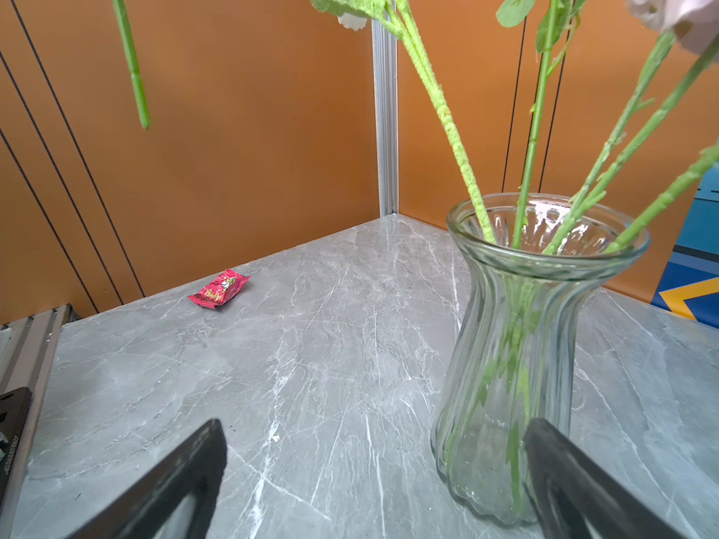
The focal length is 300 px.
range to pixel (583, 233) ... 175 mm
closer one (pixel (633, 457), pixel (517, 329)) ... Pixel (517, 329)
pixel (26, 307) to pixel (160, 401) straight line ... 381 mm
